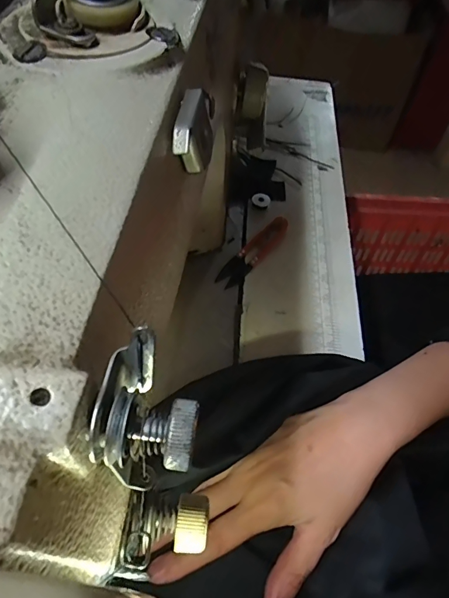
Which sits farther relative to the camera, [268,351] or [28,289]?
[268,351]

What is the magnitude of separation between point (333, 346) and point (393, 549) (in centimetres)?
15.6

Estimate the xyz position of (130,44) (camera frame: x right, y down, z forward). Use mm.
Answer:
(-36, -97, 160)

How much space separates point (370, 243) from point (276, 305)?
0.587 m

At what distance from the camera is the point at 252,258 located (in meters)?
0.415

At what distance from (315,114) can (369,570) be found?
515mm

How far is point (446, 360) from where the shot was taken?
310 millimetres

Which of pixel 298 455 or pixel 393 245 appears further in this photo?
pixel 393 245

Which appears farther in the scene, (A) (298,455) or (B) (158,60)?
(A) (298,455)

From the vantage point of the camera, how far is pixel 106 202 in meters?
0.117

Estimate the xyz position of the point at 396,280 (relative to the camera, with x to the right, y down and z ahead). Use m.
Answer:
(0.385, -0.041, 0.944)

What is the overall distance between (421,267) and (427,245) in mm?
78

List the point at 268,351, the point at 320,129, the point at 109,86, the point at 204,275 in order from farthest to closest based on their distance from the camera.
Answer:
the point at 320,129 → the point at 204,275 → the point at 268,351 → the point at 109,86

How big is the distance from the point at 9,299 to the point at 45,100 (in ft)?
0.258

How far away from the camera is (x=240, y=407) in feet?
0.963

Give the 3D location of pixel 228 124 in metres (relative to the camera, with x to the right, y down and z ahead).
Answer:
(0.004, -0.157, 0.378)

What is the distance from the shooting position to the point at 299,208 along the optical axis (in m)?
0.465

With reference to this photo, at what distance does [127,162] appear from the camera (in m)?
0.129

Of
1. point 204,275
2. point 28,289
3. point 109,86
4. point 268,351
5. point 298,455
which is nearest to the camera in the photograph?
point 28,289

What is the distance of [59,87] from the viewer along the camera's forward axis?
0.461 feet

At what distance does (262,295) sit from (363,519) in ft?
0.651

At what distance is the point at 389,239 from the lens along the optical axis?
2.884 ft

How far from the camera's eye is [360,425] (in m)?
0.274
